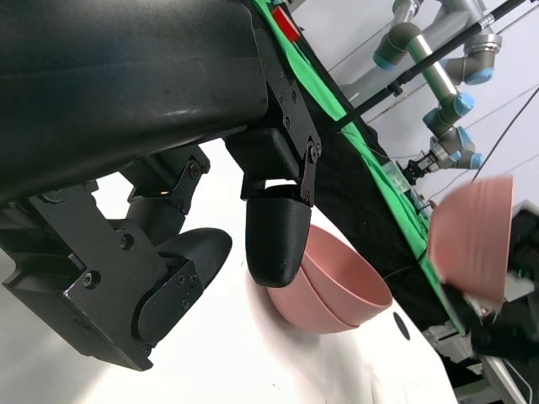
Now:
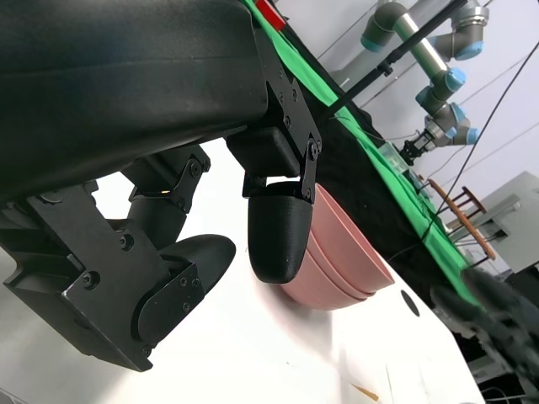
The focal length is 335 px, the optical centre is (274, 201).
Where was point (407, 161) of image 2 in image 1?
[409, 180]
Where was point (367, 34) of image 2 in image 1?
[380, 52]
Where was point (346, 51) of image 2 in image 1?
[358, 66]
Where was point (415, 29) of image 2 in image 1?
[428, 51]
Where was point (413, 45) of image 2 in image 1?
[425, 67]
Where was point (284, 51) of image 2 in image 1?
[296, 62]
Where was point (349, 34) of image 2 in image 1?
[362, 49]
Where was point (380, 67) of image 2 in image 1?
[390, 87]
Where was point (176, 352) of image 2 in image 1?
[162, 369]
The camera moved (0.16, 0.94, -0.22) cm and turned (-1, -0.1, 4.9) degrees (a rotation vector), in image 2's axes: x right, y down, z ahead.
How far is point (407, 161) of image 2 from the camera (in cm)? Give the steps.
Same point in image 1: (409, 180)
Lens distortion: small
With the camera's turn undone = (409, 180) rotated by (1, 0.1, -4.9) degrees = (407, 163)
Parallax in y = 163 - 161 = 2 px, too small to triangulate
Estimated depth ≈ 146.9 cm
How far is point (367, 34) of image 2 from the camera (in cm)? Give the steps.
Same point in image 1: (380, 52)
Lens distortion: small
With the camera's turn undone = (380, 52) rotated by (1, 0.1, -4.9) degrees = (368, 36)
Parallax in y = 36 - 34 = 2 px, too small to triangulate
Estimated depth ≈ 150.7 cm
